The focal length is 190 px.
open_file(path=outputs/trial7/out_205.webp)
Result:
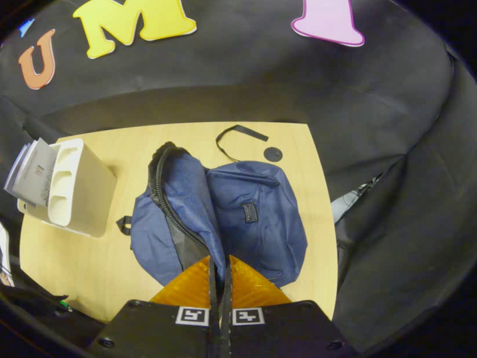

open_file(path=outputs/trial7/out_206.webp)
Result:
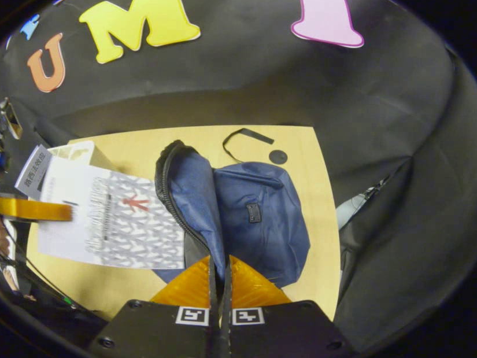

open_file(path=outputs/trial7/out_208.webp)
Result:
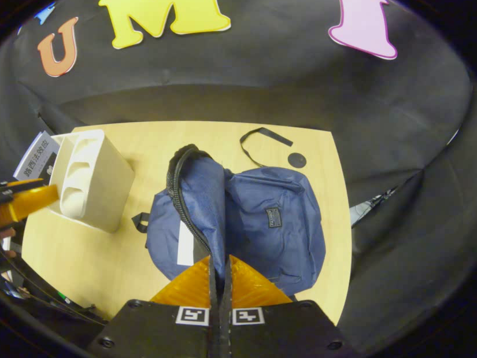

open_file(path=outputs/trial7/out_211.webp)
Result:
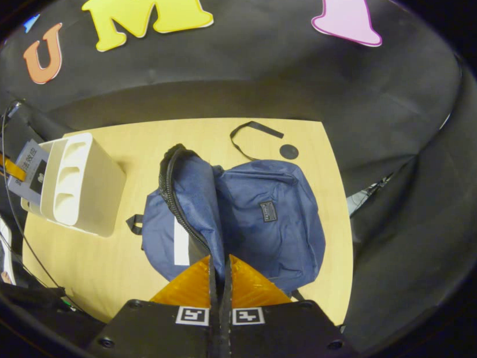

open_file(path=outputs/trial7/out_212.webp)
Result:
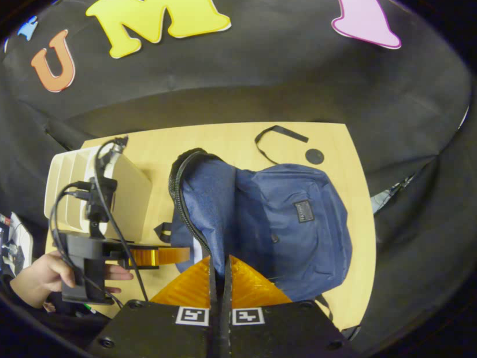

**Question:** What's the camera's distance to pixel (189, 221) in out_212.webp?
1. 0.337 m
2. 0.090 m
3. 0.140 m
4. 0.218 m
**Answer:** 3

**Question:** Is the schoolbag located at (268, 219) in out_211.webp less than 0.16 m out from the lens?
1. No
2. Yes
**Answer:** 1

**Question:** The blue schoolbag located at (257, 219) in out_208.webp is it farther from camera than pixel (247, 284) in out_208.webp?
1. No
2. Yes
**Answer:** 2

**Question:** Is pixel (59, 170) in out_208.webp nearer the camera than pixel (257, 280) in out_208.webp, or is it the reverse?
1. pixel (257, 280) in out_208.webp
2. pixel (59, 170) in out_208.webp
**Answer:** 1

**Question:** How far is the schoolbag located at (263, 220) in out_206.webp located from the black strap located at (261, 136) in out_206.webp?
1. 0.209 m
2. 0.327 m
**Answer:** 2

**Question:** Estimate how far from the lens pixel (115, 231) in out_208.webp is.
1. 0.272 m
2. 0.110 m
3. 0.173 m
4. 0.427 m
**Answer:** 4

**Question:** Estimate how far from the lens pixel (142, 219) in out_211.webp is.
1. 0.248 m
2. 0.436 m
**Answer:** 2

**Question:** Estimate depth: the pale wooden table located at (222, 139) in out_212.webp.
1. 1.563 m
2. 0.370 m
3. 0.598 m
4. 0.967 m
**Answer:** 3

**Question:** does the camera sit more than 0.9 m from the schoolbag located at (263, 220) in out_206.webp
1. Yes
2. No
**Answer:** 2

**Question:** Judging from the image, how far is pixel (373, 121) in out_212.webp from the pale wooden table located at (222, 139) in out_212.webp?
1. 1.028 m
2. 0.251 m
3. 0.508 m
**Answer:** 3

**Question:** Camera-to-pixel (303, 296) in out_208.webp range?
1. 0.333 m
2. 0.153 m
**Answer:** 1

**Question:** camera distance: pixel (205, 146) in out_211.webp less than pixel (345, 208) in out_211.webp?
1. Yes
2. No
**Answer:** 2

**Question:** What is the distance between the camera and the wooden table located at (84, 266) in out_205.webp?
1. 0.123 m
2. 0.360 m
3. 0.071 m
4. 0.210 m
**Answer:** 2

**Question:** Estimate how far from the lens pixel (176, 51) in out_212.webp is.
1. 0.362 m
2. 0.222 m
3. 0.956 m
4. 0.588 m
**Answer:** 1

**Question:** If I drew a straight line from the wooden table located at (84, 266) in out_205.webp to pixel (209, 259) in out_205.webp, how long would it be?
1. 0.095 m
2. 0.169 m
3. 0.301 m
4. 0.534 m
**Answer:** 4

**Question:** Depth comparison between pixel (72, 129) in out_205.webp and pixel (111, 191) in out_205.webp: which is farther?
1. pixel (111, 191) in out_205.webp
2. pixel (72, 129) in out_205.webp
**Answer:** 2

